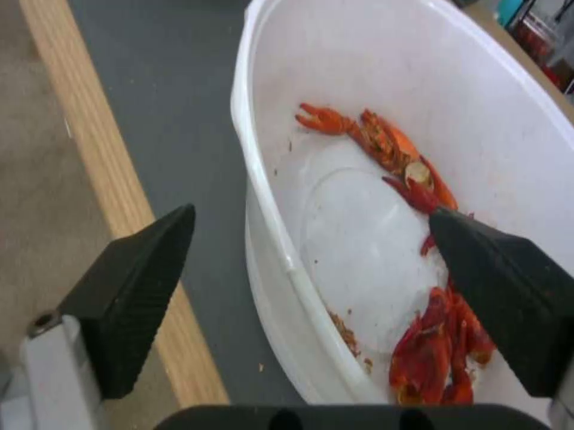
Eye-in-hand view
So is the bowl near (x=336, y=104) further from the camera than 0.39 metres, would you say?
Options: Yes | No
No

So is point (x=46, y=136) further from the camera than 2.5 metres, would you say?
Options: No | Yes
No

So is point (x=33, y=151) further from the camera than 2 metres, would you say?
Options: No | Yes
No

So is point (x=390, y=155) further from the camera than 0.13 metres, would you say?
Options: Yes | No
Yes

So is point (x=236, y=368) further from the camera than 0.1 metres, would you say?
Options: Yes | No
Yes

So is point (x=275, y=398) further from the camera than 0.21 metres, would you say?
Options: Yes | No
No

